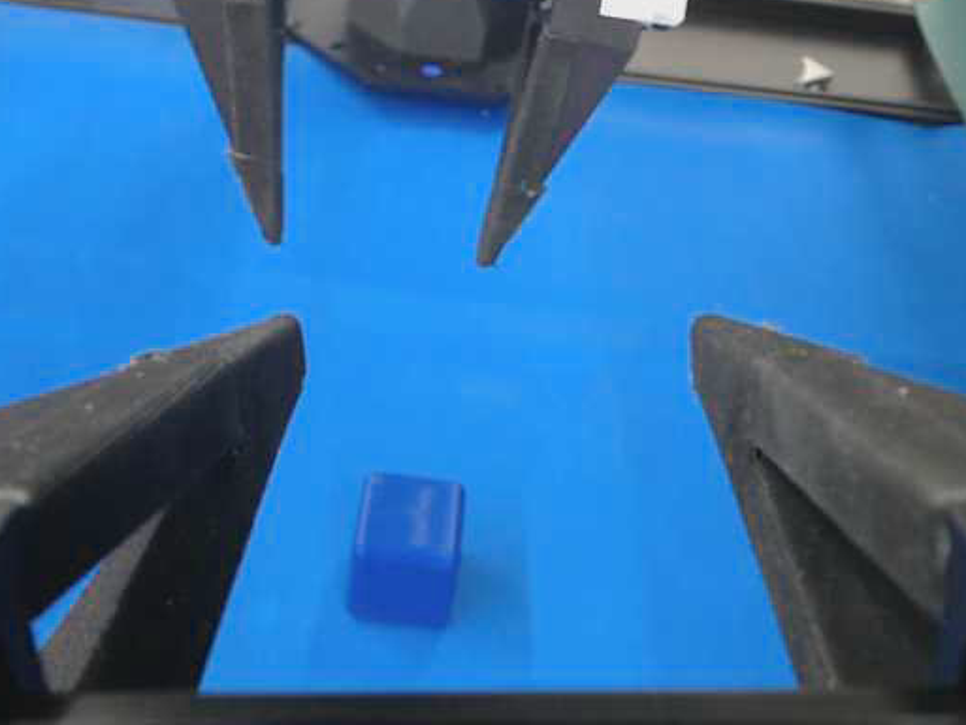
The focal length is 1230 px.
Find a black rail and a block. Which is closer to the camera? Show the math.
Black rail: at (729, 59), depth ≈ 86.2 cm
Block: at (405, 547), depth ≈ 42.8 cm
Compare the depths: 42.8 < 86.2
Closer to the camera: block
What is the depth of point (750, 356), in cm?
13.3
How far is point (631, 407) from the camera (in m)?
0.58
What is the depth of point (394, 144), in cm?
72.0
